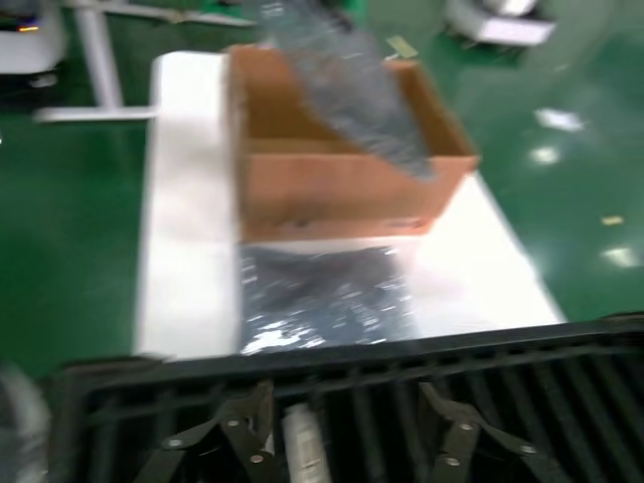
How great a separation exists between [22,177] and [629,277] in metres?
2.518

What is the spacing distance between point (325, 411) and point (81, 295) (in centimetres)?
109.7

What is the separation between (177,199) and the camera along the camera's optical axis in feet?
1.946

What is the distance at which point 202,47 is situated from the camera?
7.102ft

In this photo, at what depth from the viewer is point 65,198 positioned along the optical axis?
136.4 centimetres

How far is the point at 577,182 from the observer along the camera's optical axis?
2161 millimetres

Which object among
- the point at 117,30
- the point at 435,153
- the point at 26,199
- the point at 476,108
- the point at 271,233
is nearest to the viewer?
the point at 271,233

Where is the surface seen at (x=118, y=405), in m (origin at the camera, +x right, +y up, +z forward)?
(-0.156, -0.122, 0.295)

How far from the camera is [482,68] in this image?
278.5cm

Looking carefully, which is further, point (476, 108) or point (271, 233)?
point (476, 108)

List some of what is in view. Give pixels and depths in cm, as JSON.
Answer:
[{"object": "flat bag", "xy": [322, 301], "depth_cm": 50.9}]

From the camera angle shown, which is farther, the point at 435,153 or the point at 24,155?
the point at 24,155

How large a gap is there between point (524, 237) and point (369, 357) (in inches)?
65.94

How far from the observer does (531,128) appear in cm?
241.3

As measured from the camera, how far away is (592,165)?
2.306m

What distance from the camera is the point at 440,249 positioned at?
64.0cm

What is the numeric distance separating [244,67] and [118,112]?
131.0cm

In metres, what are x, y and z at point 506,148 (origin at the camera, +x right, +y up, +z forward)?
(1.027, 0.538, 2.206)
